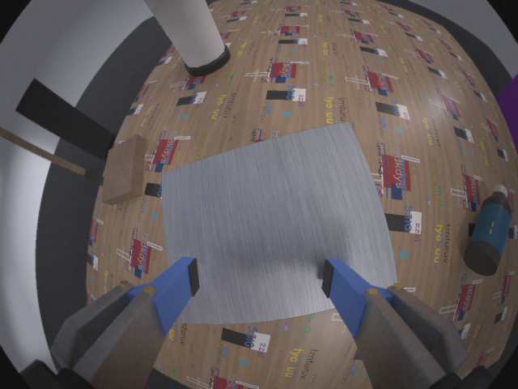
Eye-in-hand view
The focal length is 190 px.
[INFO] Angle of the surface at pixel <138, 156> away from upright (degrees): 0
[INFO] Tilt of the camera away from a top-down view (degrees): 18
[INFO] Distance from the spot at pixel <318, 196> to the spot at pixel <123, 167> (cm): 27.1
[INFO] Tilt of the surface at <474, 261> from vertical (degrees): 0
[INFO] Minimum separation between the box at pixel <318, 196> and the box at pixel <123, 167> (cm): 7.8
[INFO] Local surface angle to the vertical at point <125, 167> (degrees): 90
